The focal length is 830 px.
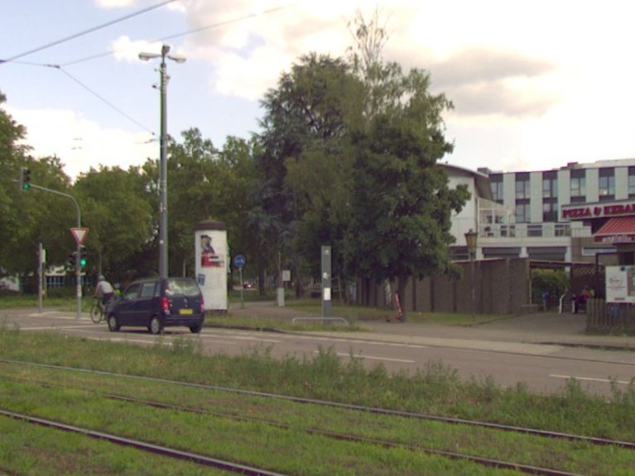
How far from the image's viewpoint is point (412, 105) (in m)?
35.7

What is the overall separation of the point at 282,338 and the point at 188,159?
39970 mm

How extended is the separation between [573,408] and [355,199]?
24286 millimetres

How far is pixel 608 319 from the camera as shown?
78.6 ft

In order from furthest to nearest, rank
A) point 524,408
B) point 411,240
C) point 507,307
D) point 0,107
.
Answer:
point 0,107
point 507,307
point 411,240
point 524,408

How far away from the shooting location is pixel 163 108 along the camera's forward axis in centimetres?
3357

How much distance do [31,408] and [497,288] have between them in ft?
89.6

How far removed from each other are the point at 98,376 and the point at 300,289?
5915 cm

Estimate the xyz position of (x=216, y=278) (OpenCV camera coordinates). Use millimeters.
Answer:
(-4587, 1792, 37154)

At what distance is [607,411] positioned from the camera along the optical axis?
877 centimetres

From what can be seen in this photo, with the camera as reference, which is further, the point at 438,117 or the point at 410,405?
the point at 438,117

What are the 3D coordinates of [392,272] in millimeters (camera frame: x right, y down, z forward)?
(3098, 1419, 34516)

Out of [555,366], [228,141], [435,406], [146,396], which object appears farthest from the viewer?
[228,141]

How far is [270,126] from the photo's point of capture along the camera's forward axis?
6365 cm

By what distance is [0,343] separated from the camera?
62.5ft

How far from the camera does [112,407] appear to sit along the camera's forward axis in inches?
384

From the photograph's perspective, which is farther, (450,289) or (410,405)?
(450,289)

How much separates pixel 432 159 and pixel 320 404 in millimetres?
23399

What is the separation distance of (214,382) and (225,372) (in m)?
0.59

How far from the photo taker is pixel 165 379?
12818mm

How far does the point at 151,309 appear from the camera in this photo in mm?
24332

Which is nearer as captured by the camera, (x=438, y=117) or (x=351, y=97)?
(x=438, y=117)

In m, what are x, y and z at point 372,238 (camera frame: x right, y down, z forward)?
(2.11, 0.02, 32.11)
